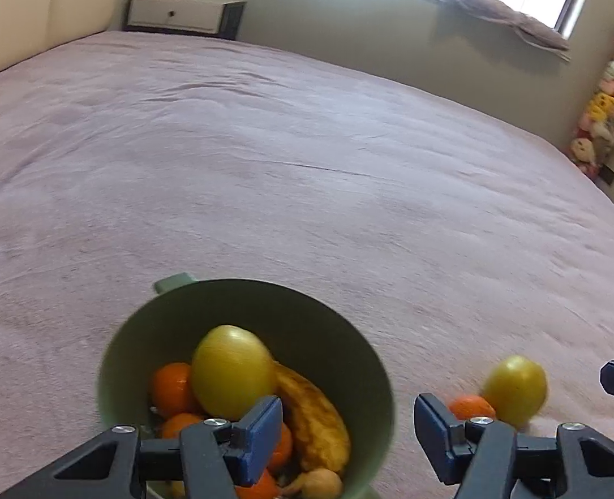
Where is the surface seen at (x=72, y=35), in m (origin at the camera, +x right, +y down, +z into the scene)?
(-0.843, -0.784, 1.200)

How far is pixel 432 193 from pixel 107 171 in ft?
1.788

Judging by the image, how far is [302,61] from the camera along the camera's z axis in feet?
4.627

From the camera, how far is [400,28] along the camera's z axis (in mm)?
2006

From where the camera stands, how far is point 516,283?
1.846 ft

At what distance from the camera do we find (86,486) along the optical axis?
64mm

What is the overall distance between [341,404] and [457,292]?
0.268 meters

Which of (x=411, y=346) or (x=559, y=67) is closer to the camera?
(x=411, y=346)

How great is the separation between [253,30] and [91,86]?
4.781ft

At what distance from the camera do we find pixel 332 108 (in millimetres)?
1006

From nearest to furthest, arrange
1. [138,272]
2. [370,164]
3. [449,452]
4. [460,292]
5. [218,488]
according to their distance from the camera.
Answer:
[218,488]
[449,452]
[138,272]
[460,292]
[370,164]

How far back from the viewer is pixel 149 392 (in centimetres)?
29.5

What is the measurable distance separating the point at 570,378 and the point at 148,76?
1.087m

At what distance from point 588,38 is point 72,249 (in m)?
2.686

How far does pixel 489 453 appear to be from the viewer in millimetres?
79

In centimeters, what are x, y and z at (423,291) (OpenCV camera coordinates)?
(14.1, 5.0, 49.7)

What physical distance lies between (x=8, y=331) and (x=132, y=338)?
0.522ft

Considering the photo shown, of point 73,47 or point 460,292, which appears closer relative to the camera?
point 460,292

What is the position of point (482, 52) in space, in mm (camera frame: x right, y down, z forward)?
(929, -1123, 2022)

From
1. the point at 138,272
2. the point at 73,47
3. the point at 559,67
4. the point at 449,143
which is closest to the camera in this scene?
the point at 138,272

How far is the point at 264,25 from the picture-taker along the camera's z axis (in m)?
2.045

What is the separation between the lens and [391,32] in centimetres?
202.2

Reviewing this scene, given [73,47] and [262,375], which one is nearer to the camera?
[262,375]
